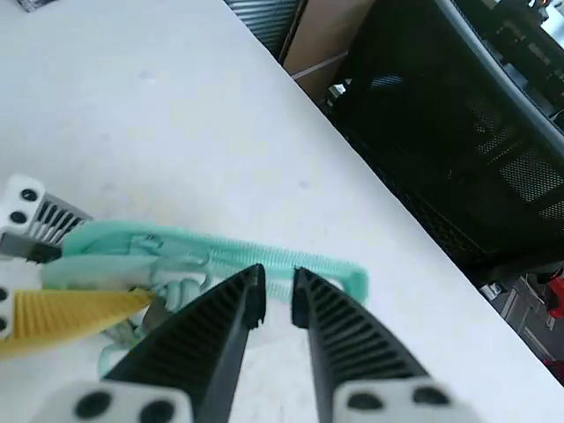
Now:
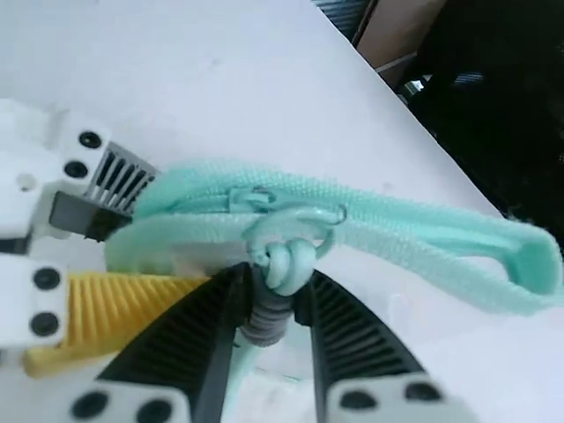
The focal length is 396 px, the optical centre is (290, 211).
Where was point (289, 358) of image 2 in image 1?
hidden
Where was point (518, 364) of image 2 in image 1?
[409, 313]
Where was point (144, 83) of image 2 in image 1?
[57, 81]
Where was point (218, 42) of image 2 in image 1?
[130, 38]
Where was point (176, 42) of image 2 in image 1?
[87, 39]
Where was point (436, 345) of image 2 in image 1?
hidden
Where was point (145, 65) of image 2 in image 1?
[57, 64]
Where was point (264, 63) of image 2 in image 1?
[178, 57]
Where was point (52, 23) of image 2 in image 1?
out of view
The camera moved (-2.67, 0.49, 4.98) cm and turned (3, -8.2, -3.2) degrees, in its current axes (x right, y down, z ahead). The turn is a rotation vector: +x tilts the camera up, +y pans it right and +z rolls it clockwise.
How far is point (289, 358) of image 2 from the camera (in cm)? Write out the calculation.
Same point in image 1: hidden, so can't triangulate
Estimated depth: about 31.4 cm
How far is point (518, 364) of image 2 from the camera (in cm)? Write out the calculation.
Same point in image 1: (409, 313)
Lens distortion: small
Corrected for the turn = (409, 313) rotated by (-3, 8.2, 3.2) degrees = (469, 350)
Parallax in x = 469 - 518 = -49 px
Pixels from centre = 469 - 290 = 179 px
Depth = (focal length * move right - pixels from centre * move ahead) / parallax = (396 * (-2.67) - 179 * 4.98) / (-49) = (-1057.32 - 891.42) / (-49) = -1948.74 / (-49) = 39.8 cm
